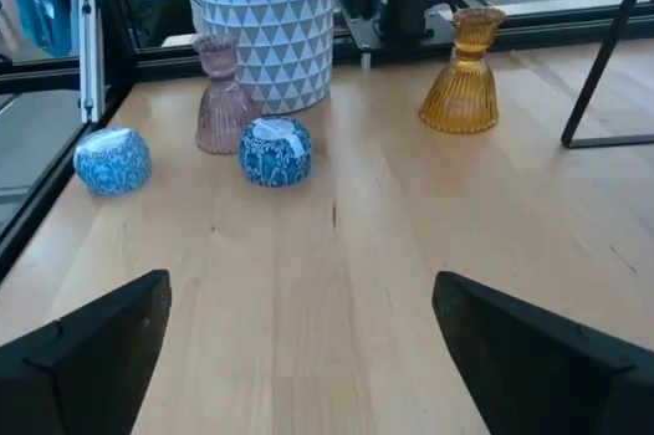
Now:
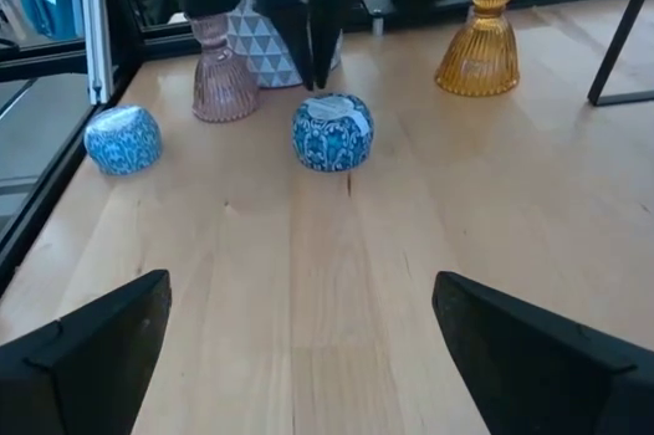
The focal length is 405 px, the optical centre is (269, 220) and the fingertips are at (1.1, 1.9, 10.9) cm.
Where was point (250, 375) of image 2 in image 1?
[232, 401]
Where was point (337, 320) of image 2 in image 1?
[319, 349]
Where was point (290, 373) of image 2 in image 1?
[271, 401]
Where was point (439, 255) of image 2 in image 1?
[420, 286]
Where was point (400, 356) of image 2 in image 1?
[380, 387]
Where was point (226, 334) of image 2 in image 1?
[211, 359]
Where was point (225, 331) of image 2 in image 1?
[210, 355]
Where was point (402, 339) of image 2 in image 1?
[382, 371]
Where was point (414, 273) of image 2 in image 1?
[395, 304]
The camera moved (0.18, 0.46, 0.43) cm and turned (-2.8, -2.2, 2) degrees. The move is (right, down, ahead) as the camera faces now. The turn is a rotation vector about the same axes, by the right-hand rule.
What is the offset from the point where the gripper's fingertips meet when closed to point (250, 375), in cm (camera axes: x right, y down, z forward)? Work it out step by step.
Match in image 1: (232, 401)
Lens distortion: small
Corrected for the turn = (232, 401) rotated by (2.8, 2.2, -2) degrees = (254, 378)
Shift in x = 254 − 250 = 4 px, too small to triangulate
Depth by eye ≈ 19.4 cm
Right of the camera = (x − centre x) × depth ÷ focal length = (250 − 269) × 19.4 ÷ 405 = -0.9 cm
Down from the camera = (y − centre y) × depth ÷ focal length = (375 − 220) × 19.4 ÷ 405 = 7.4 cm
Offset = (right, down, depth) − fingertips = (-0.9, 7.4, 19.4) − (1.1, 1.9, 10.9) = (-2.0, 5.5, 8.5) cm
Would closing now pinch that exact spot? no
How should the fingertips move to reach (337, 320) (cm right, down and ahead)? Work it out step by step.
Match in image 1: (319, 349)
Lens distortion: small
Corrected for the turn = (319, 349) rotated by (2.8, 2.2, -2) degrees = (338, 326)
Shift in y = 326 − 320 = 6 px, too small to triangulate
Depth by eye ≈ 20.9 cm
Right of the camera = (x − centre x) × depth ÷ focal length = (337 − 269) × 20.9 ÷ 405 = 3.5 cm
Down from the camera = (y − centre y) × depth ÷ focal length = (320 − 220) × 20.9 ÷ 405 = 5.2 cm
Offset = (right, down, depth) − fingertips = (3.5, 5.2, 20.9) − (1.1, 1.9, 10.9) = (2.4, 3.3, 10.0) cm
Would closing now pinch that exact spot? no
